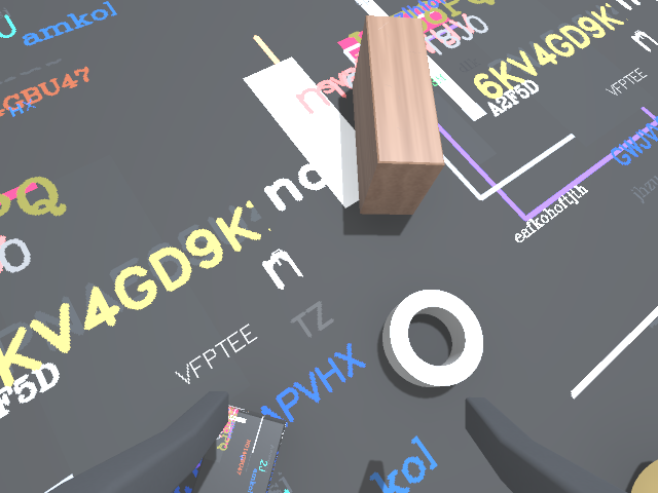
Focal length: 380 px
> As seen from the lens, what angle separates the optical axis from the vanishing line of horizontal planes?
Approximately 68°
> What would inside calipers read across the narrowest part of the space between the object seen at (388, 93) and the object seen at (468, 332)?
Approximately 56 millimeters
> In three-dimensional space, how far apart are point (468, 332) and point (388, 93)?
Approximately 140 millimeters
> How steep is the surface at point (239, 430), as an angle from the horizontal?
Approximately 0°
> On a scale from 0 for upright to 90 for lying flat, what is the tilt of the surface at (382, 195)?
Approximately 0°
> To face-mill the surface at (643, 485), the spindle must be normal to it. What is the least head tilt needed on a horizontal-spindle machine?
Approximately 0°
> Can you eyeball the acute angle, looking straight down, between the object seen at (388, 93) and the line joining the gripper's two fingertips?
Approximately 87°
